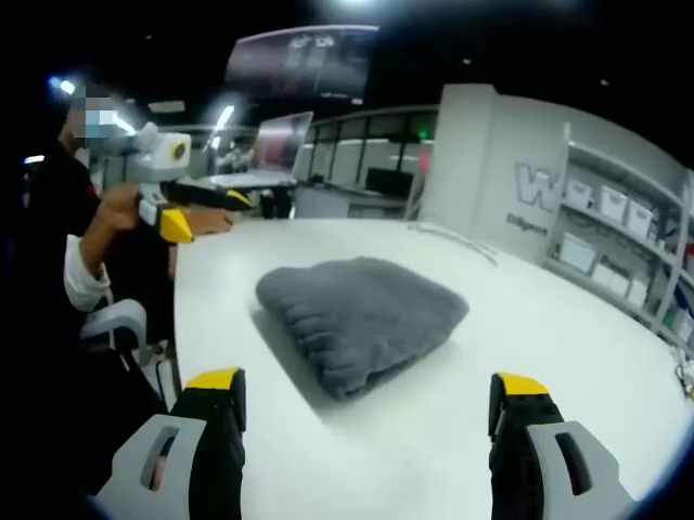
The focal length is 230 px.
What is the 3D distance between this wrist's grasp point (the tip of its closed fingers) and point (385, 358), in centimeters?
3.8

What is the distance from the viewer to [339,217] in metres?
2.37

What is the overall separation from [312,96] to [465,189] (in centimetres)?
229.3

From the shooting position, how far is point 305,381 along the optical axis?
0.594 ft

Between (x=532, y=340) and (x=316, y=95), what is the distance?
88.3 centimetres

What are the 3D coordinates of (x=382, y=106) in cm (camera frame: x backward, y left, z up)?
(-348.2, -38.2, 301.7)

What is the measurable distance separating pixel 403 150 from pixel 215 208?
3.87m

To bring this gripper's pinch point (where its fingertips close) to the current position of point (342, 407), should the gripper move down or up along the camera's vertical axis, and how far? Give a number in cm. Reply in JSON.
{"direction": "down", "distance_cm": 5.7}

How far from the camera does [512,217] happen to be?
2231 mm

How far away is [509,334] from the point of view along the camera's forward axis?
0.986 feet

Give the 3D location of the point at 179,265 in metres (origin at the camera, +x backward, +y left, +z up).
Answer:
(-0.318, 0.324, 0.007)

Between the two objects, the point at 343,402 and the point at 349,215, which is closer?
the point at 343,402

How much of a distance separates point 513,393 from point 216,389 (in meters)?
0.13

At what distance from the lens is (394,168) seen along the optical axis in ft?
12.12

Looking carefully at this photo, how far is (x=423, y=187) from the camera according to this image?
9.031ft

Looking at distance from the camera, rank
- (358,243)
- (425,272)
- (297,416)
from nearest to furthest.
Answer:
1. (297,416)
2. (425,272)
3. (358,243)

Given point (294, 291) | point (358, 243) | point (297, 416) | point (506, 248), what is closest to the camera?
point (297, 416)

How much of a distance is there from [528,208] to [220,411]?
2.91 m

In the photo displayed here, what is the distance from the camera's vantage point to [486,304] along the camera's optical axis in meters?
0.39

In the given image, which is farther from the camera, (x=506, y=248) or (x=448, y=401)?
(x=506, y=248)

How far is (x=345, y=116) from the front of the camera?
4.17 meters

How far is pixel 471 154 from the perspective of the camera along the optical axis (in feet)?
7.39

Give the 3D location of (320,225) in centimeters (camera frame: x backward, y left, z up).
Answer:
(-73.0, 13.3, 14.2)

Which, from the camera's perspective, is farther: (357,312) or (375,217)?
(375,217)

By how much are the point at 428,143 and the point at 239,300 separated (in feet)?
12.28

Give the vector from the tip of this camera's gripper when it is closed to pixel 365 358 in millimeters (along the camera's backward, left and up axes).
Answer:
(-29, 8, -8)

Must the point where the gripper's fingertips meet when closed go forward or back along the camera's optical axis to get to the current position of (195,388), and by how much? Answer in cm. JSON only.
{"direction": "back", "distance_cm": 5.8}
